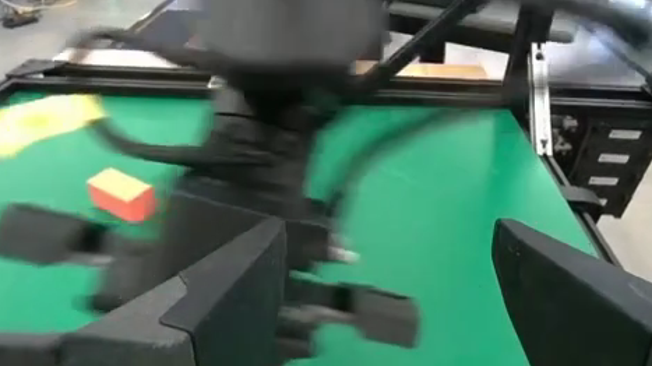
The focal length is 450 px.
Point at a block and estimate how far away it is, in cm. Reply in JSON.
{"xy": [123, 194], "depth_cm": 43.1}
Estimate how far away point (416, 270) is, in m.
0.408
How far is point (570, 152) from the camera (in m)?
0.717
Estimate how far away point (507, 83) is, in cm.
65.9
